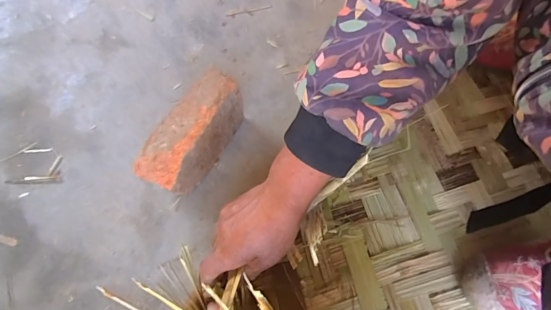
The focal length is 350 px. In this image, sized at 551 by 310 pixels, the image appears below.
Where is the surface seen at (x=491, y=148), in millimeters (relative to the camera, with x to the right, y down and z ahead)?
(301, -10, 488)

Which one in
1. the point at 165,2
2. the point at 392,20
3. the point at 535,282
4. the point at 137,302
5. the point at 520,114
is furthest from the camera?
the point at 165,2

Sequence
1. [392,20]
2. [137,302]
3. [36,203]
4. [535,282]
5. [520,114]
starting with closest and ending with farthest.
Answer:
1. [520,114]
2. [392,20]
3. [535,282]
4. [137,302]
5. [36,203]

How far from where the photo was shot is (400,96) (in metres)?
0.28

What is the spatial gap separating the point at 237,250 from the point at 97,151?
0.32 metres

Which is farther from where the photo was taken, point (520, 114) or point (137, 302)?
point (137, 302)

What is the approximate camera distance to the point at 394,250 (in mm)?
439

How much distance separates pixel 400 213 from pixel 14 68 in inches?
26.33

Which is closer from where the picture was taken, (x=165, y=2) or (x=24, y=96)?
(x=24, y=96)

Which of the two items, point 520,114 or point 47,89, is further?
point 47,89

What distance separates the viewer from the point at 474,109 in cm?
51.3

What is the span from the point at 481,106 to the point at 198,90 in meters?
0.41

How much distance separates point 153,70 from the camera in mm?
588

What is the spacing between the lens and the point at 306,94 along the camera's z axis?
0.946ft

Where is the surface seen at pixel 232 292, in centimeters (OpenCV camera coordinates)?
(-4.0, 12.8, 32.4)

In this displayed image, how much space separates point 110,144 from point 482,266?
0.53m

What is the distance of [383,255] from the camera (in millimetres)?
437

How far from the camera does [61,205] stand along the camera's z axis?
0.50 meters

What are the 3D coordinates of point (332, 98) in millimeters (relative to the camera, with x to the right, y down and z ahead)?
(46, -46, 282)

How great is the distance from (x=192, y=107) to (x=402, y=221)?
301 mm

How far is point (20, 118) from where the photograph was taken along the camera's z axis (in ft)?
1.85

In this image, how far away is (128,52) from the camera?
604 millimetres

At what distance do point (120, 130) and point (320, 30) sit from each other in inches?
14.42
